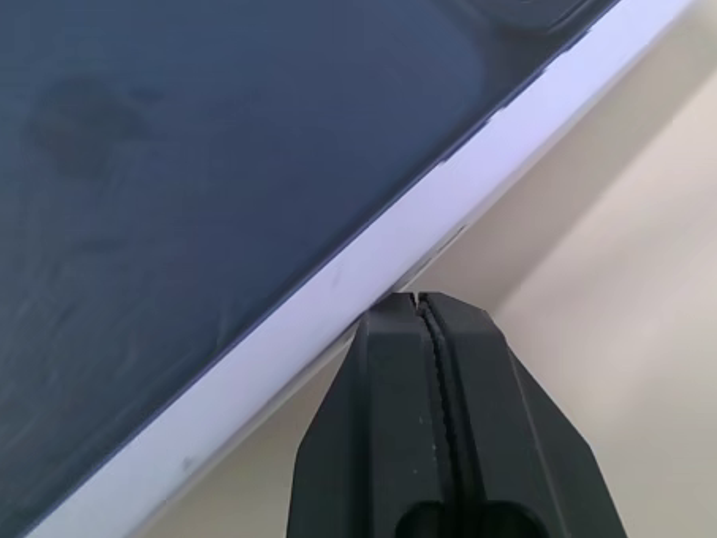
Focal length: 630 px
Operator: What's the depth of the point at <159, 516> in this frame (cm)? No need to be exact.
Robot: 8
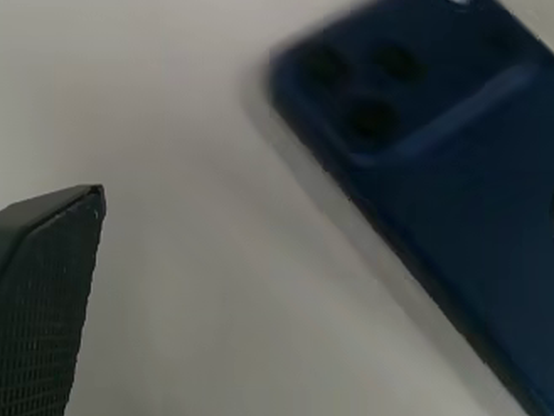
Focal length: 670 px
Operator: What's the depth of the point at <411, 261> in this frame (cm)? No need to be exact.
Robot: 16
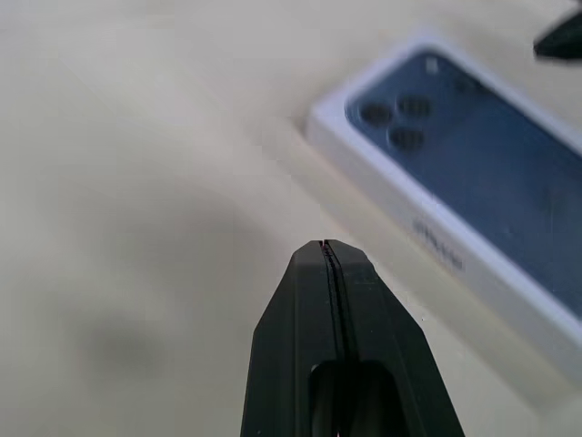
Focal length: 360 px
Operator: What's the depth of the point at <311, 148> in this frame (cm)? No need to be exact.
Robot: 19
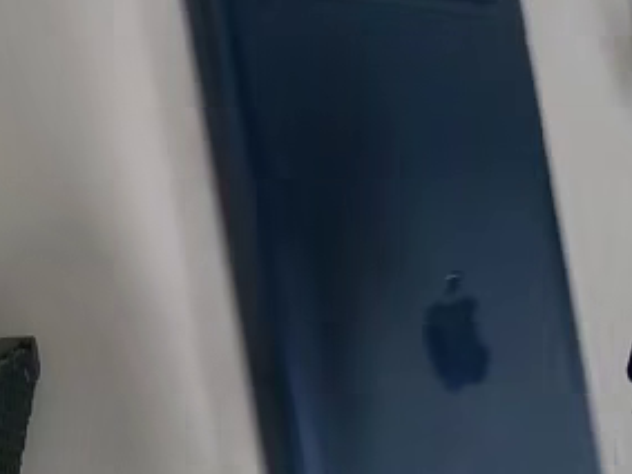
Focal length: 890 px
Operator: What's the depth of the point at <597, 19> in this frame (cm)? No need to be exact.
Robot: 21
